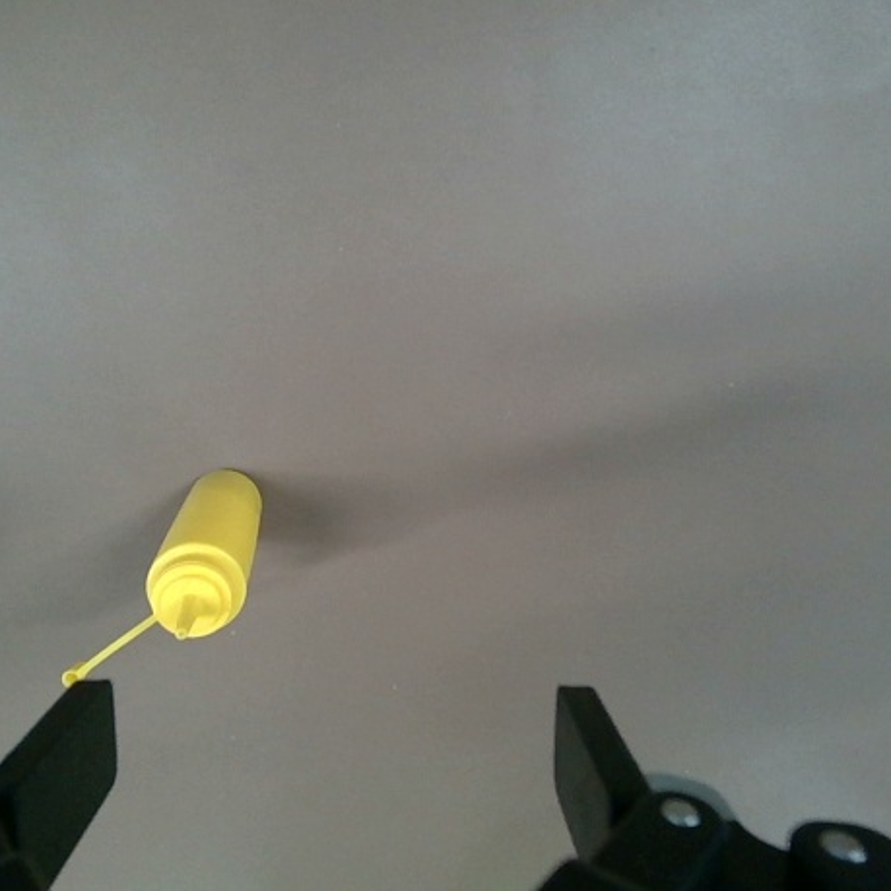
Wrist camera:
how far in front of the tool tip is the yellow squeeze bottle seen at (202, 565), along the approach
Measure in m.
It's 0.191 meters.
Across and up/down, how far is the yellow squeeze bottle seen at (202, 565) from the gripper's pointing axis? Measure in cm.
You'd move 7.7 centimeters to the left and 2.8 centimeters down.
